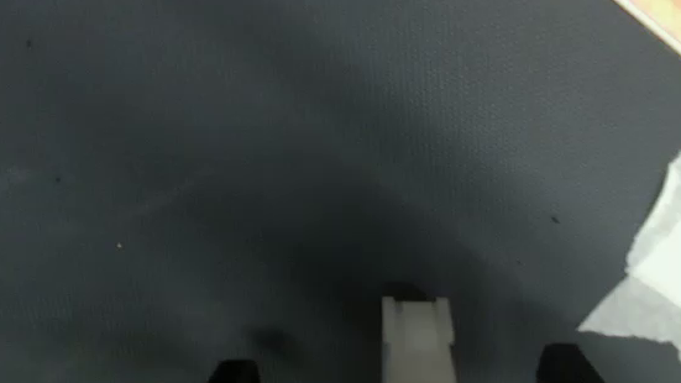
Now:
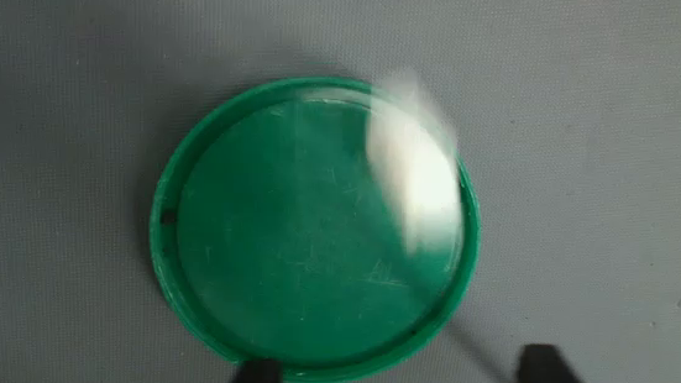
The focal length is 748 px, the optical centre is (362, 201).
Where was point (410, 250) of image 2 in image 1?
out of view
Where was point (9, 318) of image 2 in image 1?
out of view
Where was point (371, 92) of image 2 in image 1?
out of view
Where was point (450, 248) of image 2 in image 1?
out of view
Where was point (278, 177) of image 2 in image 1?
out of view
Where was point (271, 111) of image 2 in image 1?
out of view
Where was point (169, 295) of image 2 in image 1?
out of view
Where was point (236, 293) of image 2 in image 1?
out of view
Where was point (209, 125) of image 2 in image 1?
out of view
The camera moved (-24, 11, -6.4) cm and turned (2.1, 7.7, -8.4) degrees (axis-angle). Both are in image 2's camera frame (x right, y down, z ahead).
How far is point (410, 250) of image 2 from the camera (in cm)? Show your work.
In image 1: out of view, so can't triangulate
Estimated depth ≈ 20.8 cm
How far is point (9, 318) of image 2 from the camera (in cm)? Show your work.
In image 1: out of view, so can't triangulate
Estimated depth ≈ 20.8 cm
